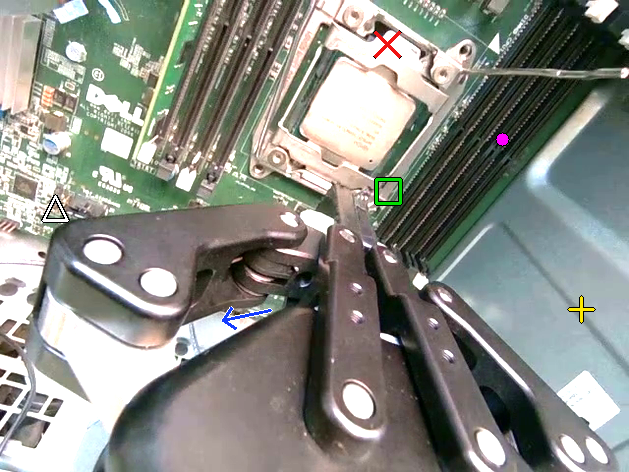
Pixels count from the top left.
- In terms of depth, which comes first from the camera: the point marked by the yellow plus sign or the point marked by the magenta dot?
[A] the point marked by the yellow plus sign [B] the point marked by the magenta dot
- [A]
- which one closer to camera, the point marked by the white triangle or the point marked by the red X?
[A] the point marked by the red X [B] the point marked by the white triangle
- [A]
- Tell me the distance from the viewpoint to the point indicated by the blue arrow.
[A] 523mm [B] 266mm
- [B]
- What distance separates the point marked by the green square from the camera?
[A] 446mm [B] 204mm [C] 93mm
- [B]
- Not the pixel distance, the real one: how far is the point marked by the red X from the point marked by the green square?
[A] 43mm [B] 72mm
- [B]
